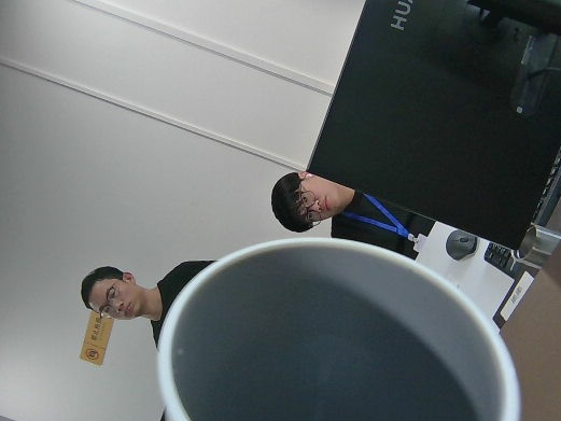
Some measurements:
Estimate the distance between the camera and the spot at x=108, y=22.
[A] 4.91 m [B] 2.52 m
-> B
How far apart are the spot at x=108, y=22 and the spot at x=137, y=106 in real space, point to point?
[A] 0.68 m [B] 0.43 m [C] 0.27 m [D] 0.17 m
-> B
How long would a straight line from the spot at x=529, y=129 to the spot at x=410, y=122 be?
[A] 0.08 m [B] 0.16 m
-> B
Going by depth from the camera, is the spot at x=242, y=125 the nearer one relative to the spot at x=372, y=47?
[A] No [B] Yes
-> A
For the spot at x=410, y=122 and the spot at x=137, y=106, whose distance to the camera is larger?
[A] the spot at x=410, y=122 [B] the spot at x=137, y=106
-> B
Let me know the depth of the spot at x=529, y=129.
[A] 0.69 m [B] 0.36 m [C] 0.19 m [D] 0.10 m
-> A
